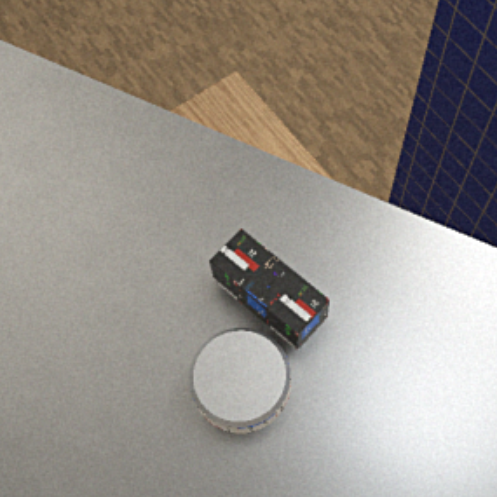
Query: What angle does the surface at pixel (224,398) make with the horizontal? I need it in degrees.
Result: approx. 0 deg
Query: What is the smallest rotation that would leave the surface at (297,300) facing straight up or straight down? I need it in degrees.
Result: approx. 0 deg
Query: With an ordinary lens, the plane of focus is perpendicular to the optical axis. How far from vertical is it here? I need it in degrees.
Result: approx. 66 deg
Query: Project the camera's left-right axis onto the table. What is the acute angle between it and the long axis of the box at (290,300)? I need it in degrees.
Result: approx. 42 deg
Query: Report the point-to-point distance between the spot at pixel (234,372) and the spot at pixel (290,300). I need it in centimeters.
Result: approx. 7.6 cm
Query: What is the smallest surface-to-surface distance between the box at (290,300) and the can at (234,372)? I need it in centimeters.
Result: approx. 1.2 cm
